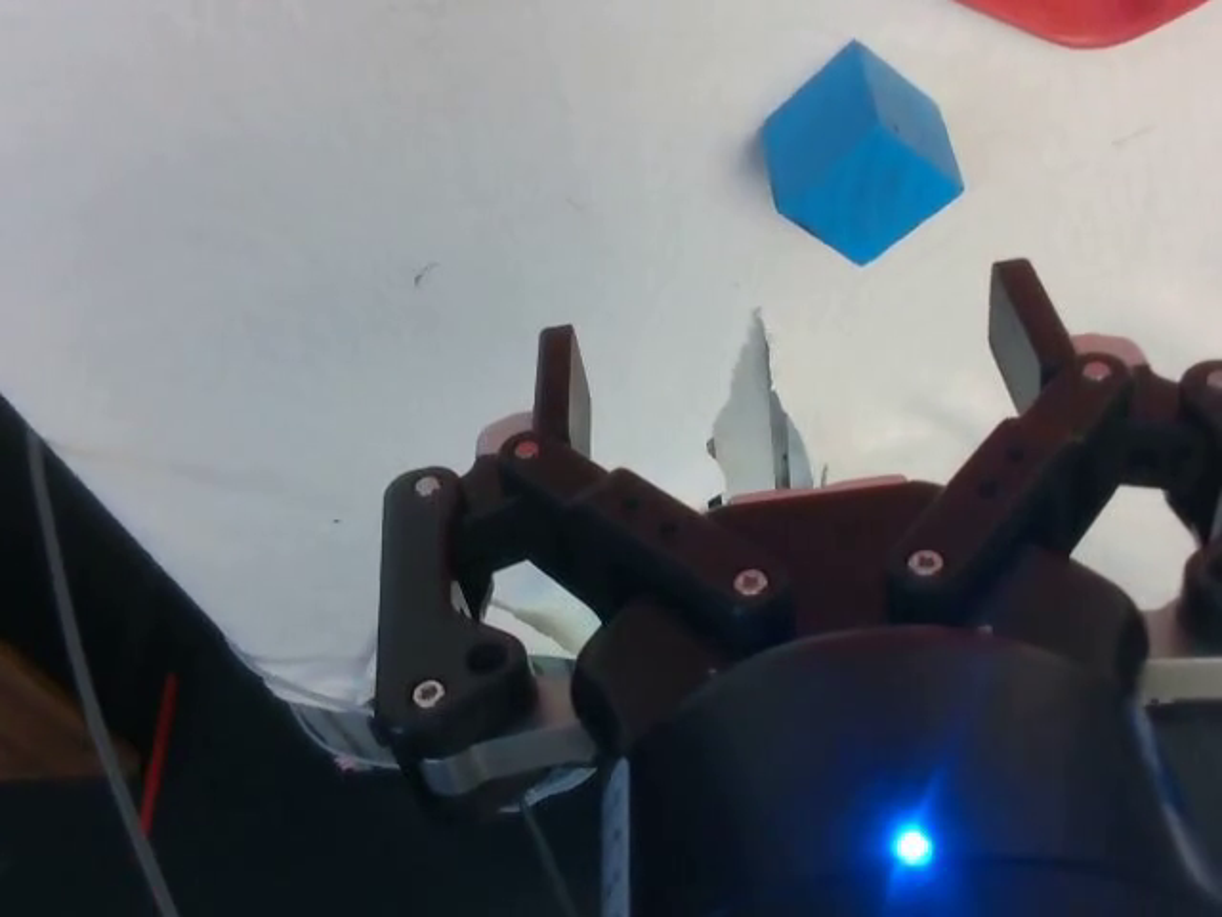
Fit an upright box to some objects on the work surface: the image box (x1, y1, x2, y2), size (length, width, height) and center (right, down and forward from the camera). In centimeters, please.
- blue cube: [762, 42, 964, 264]; [4.9, 4.8, 5.3]; [9.2, -11.6, 43.7] cm

